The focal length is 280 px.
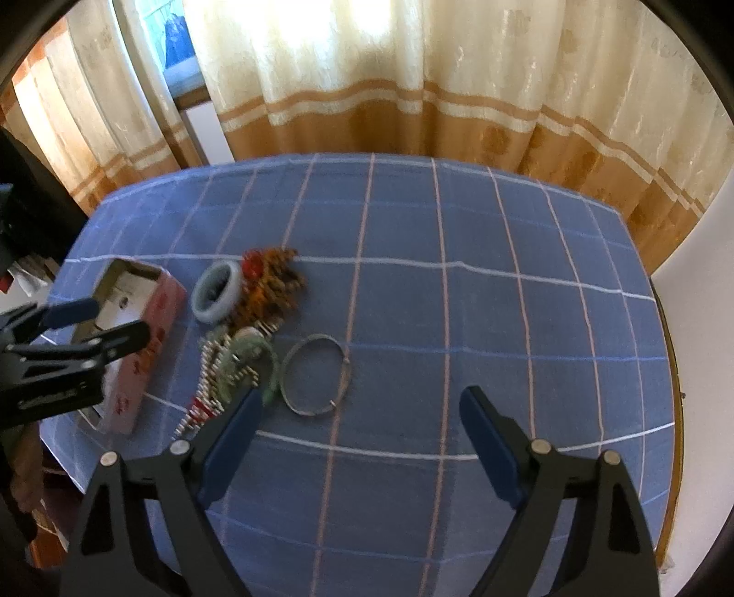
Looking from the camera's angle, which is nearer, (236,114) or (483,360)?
(483,360)

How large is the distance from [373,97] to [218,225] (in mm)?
567

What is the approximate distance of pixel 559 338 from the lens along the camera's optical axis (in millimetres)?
234

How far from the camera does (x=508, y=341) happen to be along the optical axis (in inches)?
9.36

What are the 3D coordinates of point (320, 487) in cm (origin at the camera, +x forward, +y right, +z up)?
(19.4, -3.1, -14.1)

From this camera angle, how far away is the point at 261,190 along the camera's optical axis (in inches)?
14.10

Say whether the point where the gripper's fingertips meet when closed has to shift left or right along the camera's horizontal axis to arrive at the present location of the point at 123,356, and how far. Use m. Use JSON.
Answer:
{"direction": "left", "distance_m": 0.136}

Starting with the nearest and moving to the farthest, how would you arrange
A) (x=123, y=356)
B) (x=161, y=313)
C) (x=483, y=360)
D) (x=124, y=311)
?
1. (x=123, y=356)
2. (x=483, y=360)
3. (x=161, y=313)
4. (x=124, y=311)

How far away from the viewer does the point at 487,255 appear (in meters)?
0.282

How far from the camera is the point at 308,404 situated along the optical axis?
0.747ft

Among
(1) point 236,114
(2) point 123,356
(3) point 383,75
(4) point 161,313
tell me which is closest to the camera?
(2) point 123,356

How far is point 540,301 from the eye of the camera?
254 mm

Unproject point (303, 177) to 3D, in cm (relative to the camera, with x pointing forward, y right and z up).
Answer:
(36.2, -8.0, 19.3)

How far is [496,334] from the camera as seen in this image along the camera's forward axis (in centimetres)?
24.2

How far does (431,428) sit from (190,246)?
361mm

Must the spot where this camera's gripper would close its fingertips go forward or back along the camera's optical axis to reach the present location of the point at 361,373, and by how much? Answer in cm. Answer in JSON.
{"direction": "forward", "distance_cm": 10.7}

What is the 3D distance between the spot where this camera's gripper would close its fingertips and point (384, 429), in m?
0.104

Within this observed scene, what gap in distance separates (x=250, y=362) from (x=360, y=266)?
0.477ft

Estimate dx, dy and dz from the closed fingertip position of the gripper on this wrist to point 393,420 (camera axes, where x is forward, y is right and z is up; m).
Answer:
(0.087, 0.027, -0.051)

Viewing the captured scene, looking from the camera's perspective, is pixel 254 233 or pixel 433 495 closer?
pixel 433 495

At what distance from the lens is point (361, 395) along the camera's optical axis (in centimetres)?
22.8

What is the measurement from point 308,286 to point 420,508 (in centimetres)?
23.1

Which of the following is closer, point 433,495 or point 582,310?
point 433,495

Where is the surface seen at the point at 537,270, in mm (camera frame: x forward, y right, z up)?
(271, 203, 48)

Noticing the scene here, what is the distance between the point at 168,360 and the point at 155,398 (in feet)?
0.150

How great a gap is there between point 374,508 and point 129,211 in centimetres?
63.1

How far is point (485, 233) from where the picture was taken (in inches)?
11.67
